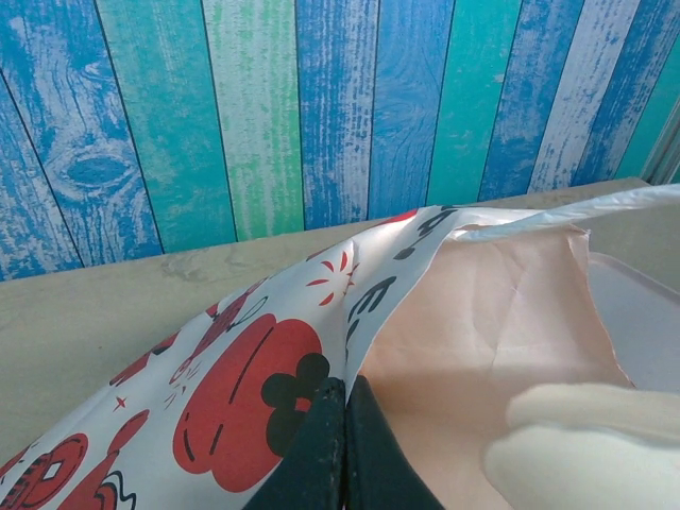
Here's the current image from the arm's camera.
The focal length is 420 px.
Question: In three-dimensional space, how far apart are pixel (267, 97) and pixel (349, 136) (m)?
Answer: ~0.115 meters

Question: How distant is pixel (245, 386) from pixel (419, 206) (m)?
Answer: ~0.535 meters

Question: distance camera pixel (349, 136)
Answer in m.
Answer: ~0.534 meters

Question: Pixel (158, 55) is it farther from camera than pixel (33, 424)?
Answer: yep

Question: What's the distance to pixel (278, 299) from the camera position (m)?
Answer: ~0.155 meters

